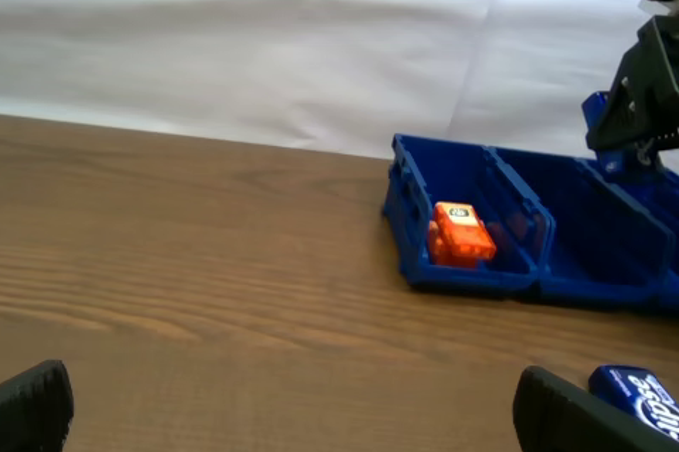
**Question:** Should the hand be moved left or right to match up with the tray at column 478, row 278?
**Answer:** Hmm, right.

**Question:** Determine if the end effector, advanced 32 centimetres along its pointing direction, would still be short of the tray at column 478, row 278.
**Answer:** no

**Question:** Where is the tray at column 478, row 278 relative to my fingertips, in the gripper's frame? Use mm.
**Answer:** Using the gripper's own axes, the move from the fingertips to the tray at column 478, row 278 is 140 millimetres to the right, 129 millimetres down and 247 millimetres forward.

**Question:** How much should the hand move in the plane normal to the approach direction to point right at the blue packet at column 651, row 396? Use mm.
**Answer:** It's 222 millimetres to the right and 150 millimetres down in the gripper's frame.

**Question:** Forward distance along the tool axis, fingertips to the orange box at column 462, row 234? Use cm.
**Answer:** Still 28.5 centimetres.

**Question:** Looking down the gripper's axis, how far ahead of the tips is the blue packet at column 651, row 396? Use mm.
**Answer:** Estimated 151 millimetres.

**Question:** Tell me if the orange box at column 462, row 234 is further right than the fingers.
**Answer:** yes

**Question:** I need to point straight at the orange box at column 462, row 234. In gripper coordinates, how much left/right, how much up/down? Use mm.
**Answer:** The in-plane displacement from the gripper axis to the orange box at column 462, row 234 amounts to 135 millimetres to the right and 109 millimetres down.

